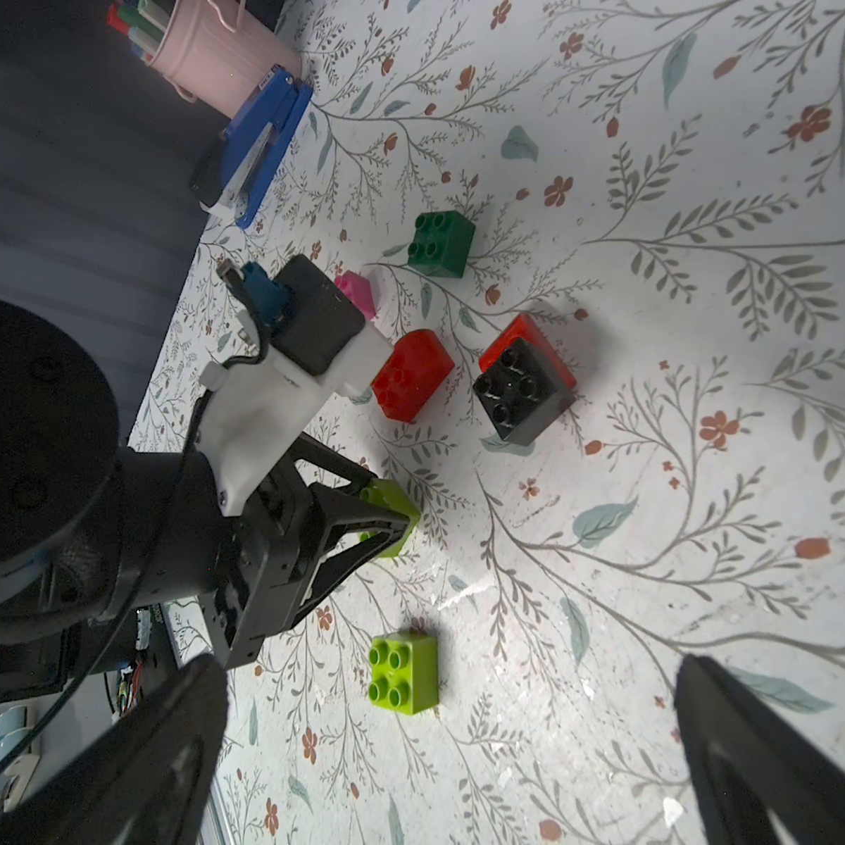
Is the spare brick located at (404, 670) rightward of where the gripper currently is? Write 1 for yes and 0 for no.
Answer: 0
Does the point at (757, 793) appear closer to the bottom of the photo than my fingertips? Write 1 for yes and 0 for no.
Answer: 1.
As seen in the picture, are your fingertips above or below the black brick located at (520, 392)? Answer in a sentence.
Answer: In the picture, the fingertips are below the black brick located at (520, 392).
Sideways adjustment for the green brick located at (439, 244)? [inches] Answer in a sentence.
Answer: The arm's lateral step to align the jaws with the green brick located at (439, 244) is 0.5 in left.
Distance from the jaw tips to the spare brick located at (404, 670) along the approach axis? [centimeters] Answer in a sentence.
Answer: The axial distance from the jaws to the spare brick located at (404, 670) is 10.1 cm.
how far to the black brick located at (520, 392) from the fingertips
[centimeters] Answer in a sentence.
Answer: The gap between the jaw tips and the black brick located at (520, 392) is about 12.5 cm.
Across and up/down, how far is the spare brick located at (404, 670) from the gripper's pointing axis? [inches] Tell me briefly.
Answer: Go 1.1 in left and 5.2 in down.
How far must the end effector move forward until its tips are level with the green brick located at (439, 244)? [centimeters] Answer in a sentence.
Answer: Along the gripper's pointing direction, the green brick located at (439, 244) lies ahead of the fingertips by 23.0 cm.
